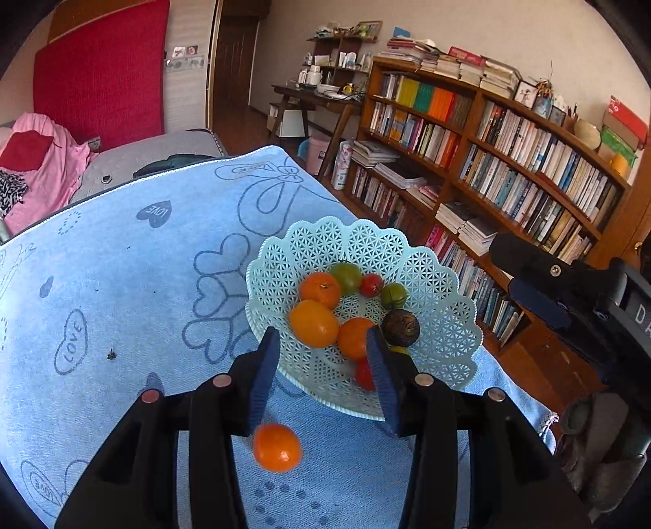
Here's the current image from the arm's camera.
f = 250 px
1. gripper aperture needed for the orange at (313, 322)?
4.3 cm
